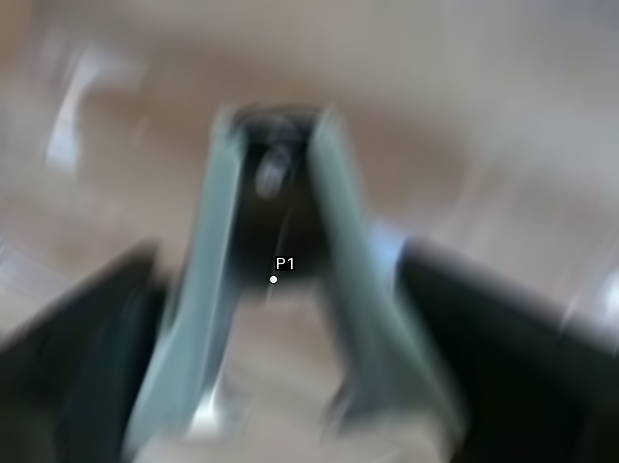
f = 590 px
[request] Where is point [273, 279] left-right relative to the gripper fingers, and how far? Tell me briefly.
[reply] Should be 0.3 cm to the left.
